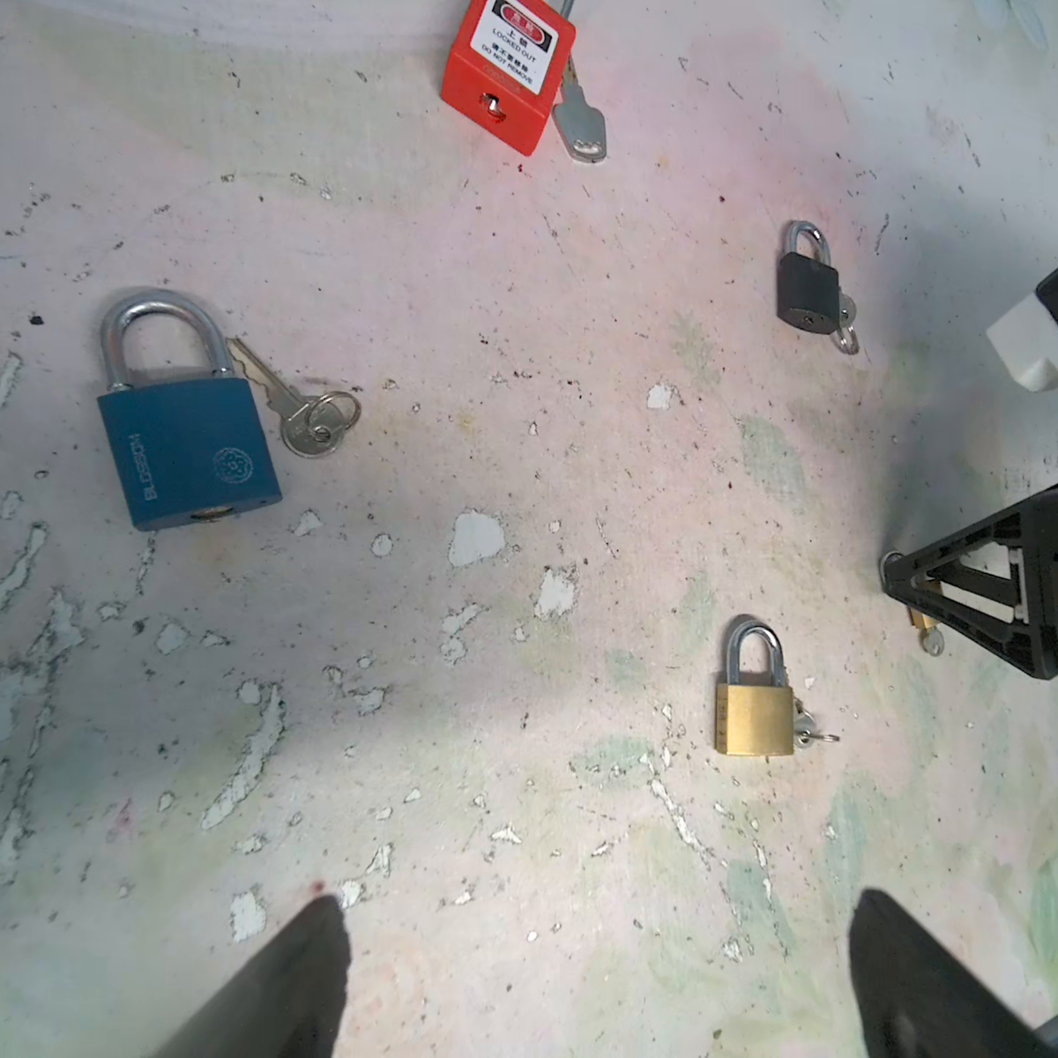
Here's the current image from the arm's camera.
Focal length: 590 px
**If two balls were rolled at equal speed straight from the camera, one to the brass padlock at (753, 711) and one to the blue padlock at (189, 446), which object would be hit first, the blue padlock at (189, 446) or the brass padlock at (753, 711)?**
the blue padlock

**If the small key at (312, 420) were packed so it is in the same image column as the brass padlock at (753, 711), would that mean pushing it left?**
no

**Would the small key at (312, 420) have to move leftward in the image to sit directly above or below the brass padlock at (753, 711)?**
no

